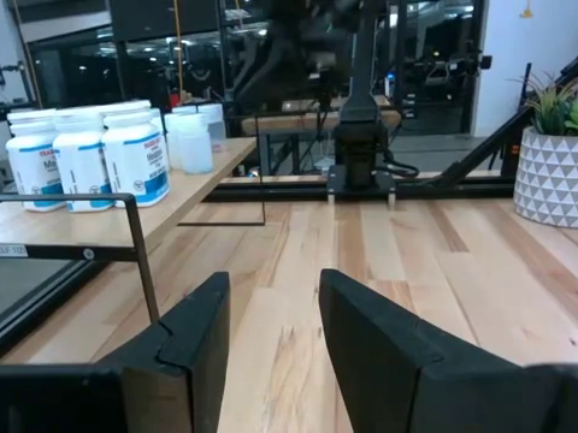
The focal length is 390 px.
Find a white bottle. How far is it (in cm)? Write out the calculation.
Location: (139, 170)
Edge pixels: (128, 114), (144, 205)
Size in the image = sqrt((144 - 128)^2 + (205 - 114)^2) = 92 px
Real size: about 7.3 cm
Depth = focal length * real size / size in the image = 390 * 7.3 / 92 = 30.9 cm
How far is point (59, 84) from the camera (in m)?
4.19
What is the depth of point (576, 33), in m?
3.70
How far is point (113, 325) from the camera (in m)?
0.42
